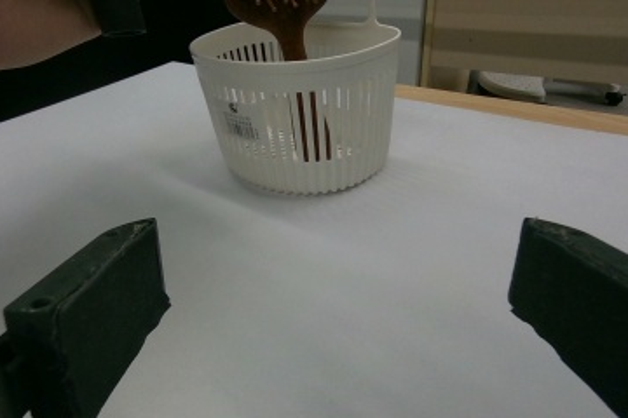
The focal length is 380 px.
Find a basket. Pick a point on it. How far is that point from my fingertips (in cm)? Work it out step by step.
Where the fingertips would meet: pixel (332, 230), depth ≈ 11.2 cm
Basket: pixel (302, 112), depth ≈ 24.5 cm
Ahead = object depth − fingertip depth = 24.5 − 11.2 = 13.3 cm
Right of the fingertips ≈ -0.9 cm
Down from the fingertips ≈ -6.9 cm
Distance = √(ahead² + right² + down²) = √(13.3² + (-0.9)² + (-6.9)²) = 15.0 cm
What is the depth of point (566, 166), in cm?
29.0
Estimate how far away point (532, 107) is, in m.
0.407
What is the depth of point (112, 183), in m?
0.332
